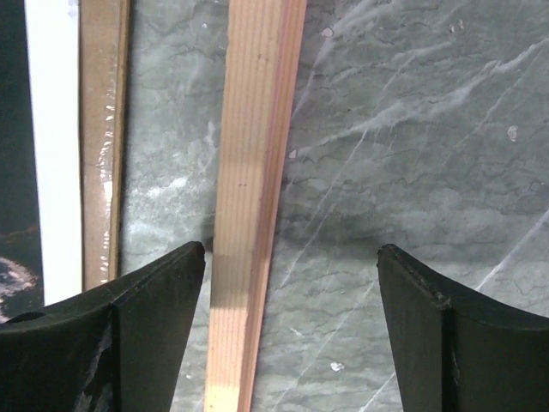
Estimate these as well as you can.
**Give me the difference in range between point (214, 185) and point (153, 277), the first being farther.
[A] 4.0 cm [B] 6.7 cm [C] 11.1 cm [D] 18.5 cm**
A

**Which one's nearer, point (75, 310) or point (133, 78)?
[A] point (75, 310) [B] point (133, 78)**
A

**Give an estimate of the distance between point (384, 167) and point (214, 185).
[A] 6.5 cm [B] 10.2 cm**
A

**Say which is more distant from the camera: point (473, 27) or point (384, 167).
[A] point (384, 167) [B] point (473, 27)**
A

**How much distance separates the camera from point (108, 44)?
[A] 12.5 cm [B] 45.1 cm [C] 19.2 cm [D] 29.4 cm**
A

**Find the real distance, not the image one, between point (153, 277) and point (473, 27).
[A] 4.7 cm [B] 2.9 cm [C] 7.6 cm [D] 12.4 cm**
D

**Not the pixel distance, the real one: how far is point (108, 44) from point (133, 78)?**
1.2 cm.

